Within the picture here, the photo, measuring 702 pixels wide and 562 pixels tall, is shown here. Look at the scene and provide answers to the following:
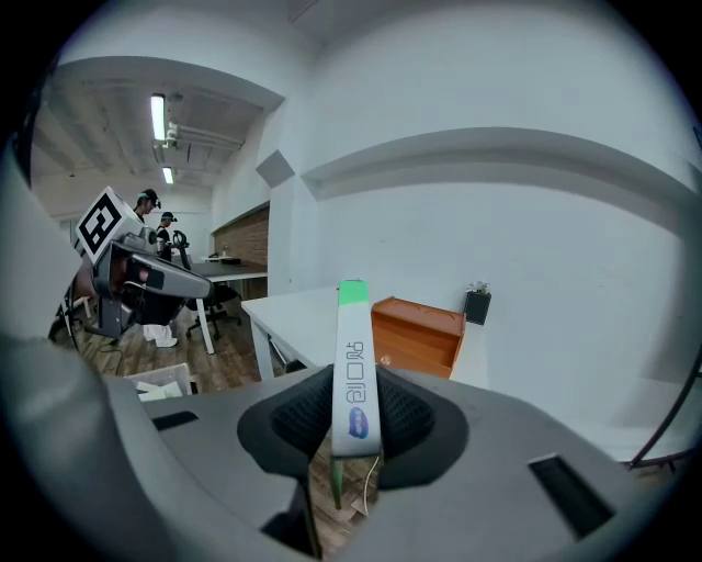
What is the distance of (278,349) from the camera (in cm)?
165.2

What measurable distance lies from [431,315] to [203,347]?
8.162ft

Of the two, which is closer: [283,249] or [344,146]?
[344,146]

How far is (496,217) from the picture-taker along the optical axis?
2.090 ft

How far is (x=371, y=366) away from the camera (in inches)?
3.60

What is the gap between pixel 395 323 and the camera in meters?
0.544

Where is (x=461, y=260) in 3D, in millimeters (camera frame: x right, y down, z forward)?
(569, -104, 769)

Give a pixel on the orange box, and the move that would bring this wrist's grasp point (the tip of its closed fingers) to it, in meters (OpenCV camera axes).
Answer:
[418, 335], offset (0.221, 0.123, 0.391)

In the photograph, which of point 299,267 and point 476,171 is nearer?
point 476,171

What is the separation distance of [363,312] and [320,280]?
1.349 m

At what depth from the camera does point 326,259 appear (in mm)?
1367

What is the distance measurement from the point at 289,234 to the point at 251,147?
95.23 inches

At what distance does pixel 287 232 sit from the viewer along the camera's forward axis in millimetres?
1332

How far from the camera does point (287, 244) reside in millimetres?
1343

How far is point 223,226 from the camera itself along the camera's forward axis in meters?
3.522

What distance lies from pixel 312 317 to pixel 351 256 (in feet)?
2.183

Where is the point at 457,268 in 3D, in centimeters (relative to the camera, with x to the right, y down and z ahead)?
(55.5, -6.4, 78.1)

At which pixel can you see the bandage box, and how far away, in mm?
[353, 373], 87 mm

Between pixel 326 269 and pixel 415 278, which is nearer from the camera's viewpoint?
pixel 415 278
